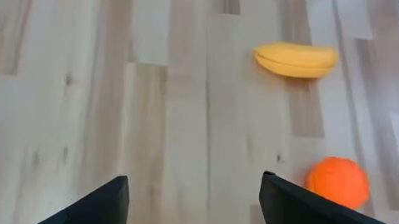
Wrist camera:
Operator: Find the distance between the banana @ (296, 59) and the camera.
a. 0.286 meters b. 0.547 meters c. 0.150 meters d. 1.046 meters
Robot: a
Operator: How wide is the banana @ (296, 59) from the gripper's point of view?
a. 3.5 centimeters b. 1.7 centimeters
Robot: a
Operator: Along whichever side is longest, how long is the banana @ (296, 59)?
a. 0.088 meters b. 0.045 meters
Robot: a
